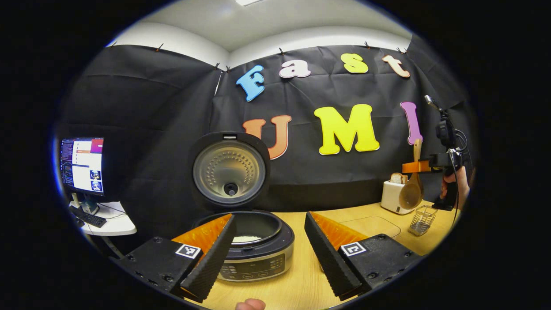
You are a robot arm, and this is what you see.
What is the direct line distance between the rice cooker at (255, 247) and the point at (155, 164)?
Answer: 32.4 inches or so.
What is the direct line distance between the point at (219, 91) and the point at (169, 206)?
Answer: 43.7 inches or so.
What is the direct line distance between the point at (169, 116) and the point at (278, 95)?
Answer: 30.0 inches or so.
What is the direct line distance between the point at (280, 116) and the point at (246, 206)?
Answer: 25.8 inches or so.
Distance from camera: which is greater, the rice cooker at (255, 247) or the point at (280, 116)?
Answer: Probably the point at (280, 116).
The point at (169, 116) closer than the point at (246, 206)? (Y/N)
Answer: N.
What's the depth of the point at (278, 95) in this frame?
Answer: Estimated at 34.2 inches.
